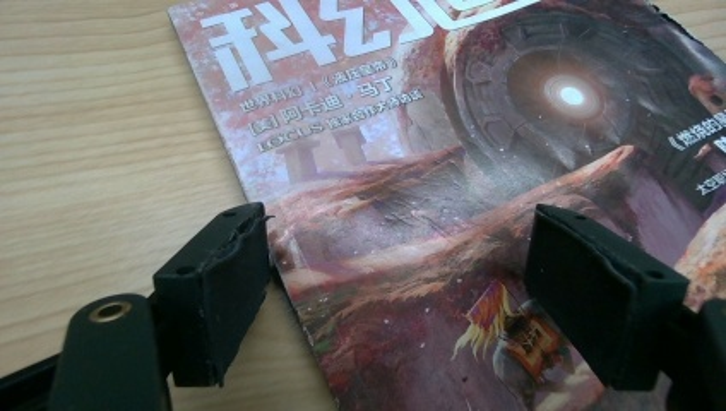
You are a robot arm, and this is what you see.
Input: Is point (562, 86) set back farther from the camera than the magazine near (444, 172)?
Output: yep
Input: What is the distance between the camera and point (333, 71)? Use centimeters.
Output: Somewhere near 13.2 centimeters.
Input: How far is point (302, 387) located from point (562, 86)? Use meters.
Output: Close to 0.137 meters.
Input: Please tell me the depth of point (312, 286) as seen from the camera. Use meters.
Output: Close to 0.092 meters.
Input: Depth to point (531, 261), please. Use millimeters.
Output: I'd estimate 92 millimeters.
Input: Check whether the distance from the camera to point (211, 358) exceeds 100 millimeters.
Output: nope
